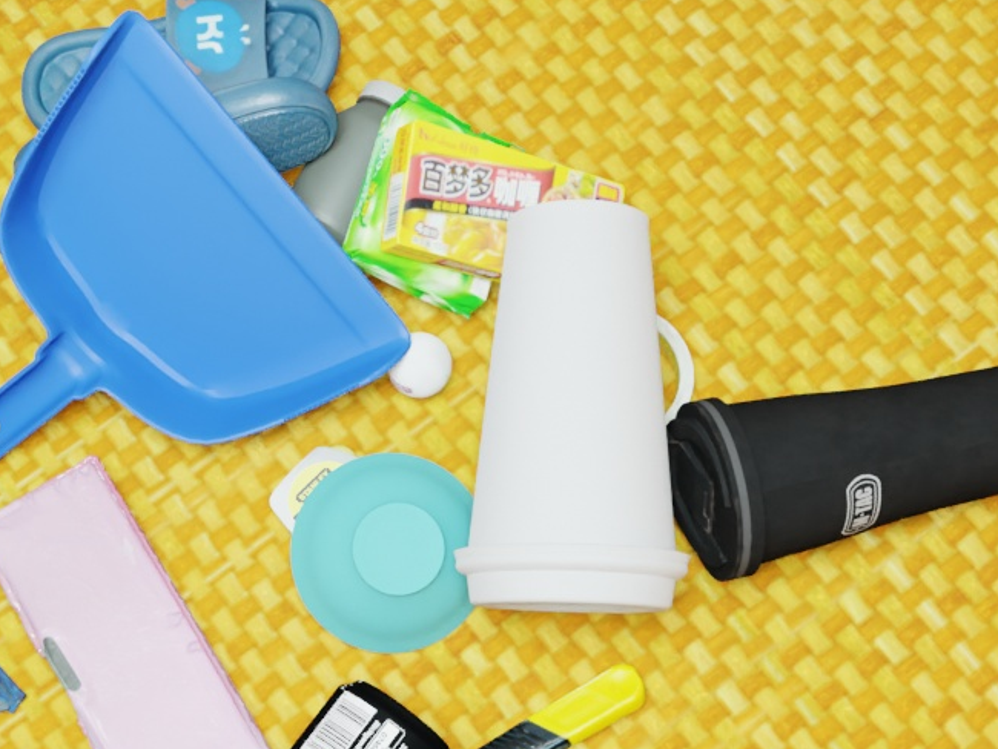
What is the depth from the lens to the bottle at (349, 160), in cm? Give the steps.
Opposite edges: (386, 81), (326, 230)
True size across the view ≈ 10.1 cm
Size in pixels = sqrt((386 - 326)^2 + (230 - 81)^2) = 161 px
Focal length ≈ 1410 px
Depth = focal length * true size / size in pixels = 1410 * 10.1 / 161 = 88.5 cm
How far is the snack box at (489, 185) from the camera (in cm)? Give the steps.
Opposite edges: (397, 135), (623, 201)
True size across the view ≈ 14.2 cm
Size in pixels = sqrt((623 - 397)^2 + (201 - 135)^2) = 235 px
Depth = focal length * true size / size in pixels = 1410 * 14.2 / 235 = 85.2 cm
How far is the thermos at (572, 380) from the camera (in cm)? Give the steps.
Opposite edges: (572, 201), (572, 611)
True size across the view ≈ 23.4 cm
Size in pixels = 611 - 201 = 410 px
Depth = focal length * true size / size in pixels = 1410 * 23.4 / 410 = 80.5 cm
